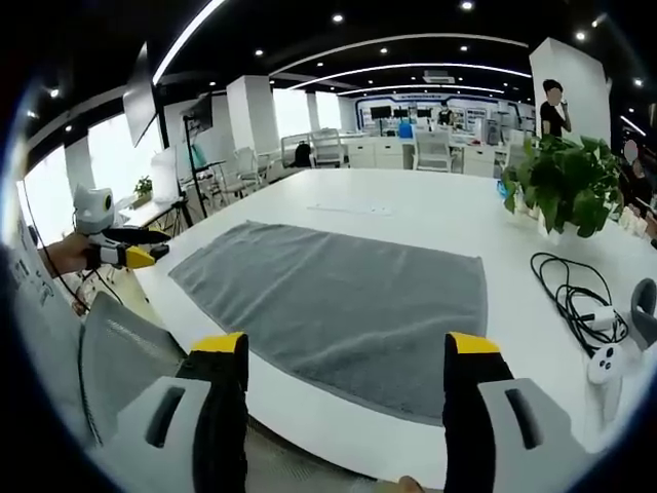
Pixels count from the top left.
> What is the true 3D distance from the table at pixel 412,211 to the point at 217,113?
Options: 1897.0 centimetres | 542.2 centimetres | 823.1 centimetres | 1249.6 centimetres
542.2 centimetres
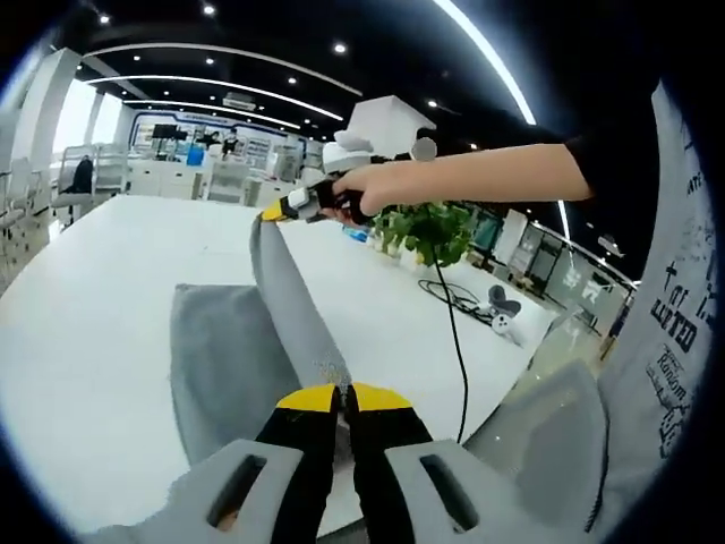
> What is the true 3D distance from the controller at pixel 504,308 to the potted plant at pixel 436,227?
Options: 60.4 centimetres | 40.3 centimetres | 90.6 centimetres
40.3 centimetres
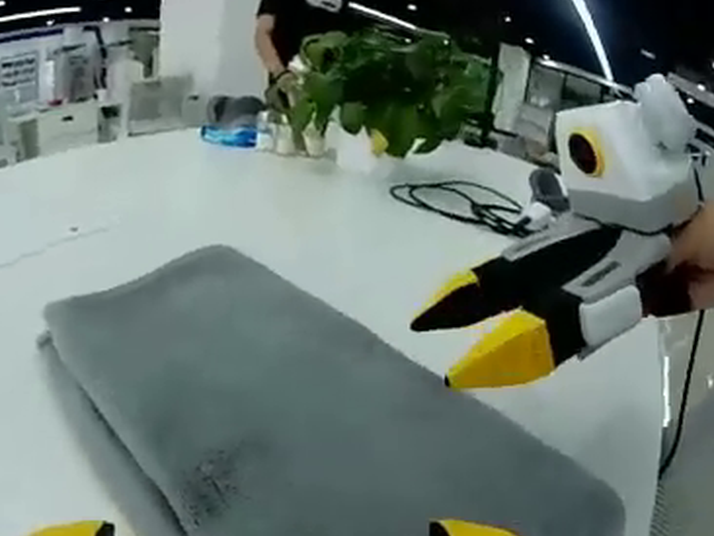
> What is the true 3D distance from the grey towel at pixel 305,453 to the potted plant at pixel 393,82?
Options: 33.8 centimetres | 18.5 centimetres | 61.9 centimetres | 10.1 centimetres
61.9 centimetres
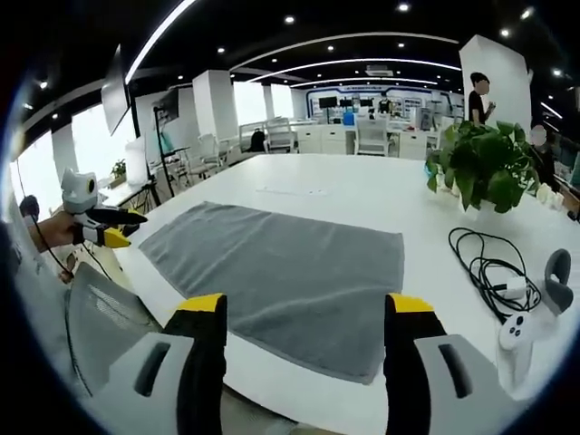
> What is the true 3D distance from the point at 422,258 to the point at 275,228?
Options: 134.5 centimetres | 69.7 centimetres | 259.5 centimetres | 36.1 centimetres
36.1 centimetres
